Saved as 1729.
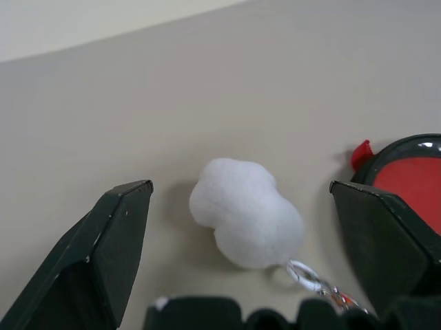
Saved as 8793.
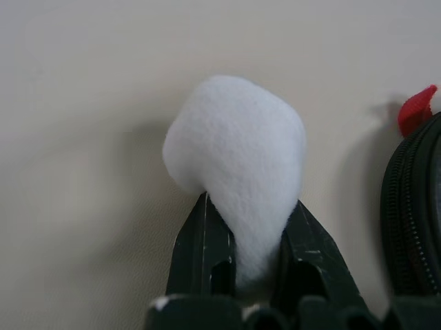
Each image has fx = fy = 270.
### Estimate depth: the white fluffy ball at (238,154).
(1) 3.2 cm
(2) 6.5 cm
2

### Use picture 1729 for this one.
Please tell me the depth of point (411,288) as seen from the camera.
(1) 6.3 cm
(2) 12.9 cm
1

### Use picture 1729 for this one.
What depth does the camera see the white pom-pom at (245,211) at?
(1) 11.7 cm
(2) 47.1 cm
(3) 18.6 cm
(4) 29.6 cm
1

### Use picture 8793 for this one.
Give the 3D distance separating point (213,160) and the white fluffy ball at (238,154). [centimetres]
0.7 cm

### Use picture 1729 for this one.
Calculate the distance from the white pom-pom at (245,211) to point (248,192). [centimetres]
0.9 cm

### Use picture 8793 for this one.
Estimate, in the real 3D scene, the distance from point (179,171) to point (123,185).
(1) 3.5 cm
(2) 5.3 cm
1

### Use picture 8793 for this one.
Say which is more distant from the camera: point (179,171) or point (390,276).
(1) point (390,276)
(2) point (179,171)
1

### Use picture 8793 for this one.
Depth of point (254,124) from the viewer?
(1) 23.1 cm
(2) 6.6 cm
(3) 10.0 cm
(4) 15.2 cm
2

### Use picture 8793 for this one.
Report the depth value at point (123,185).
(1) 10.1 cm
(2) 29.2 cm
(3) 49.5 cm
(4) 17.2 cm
1

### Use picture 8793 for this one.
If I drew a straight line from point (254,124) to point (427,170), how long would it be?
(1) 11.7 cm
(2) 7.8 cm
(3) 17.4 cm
2

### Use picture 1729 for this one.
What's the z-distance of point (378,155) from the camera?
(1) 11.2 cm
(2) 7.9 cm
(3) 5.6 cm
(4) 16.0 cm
4

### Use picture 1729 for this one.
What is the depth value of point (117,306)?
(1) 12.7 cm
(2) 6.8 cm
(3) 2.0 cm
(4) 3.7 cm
2

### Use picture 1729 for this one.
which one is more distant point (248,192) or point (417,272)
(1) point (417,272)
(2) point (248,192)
2

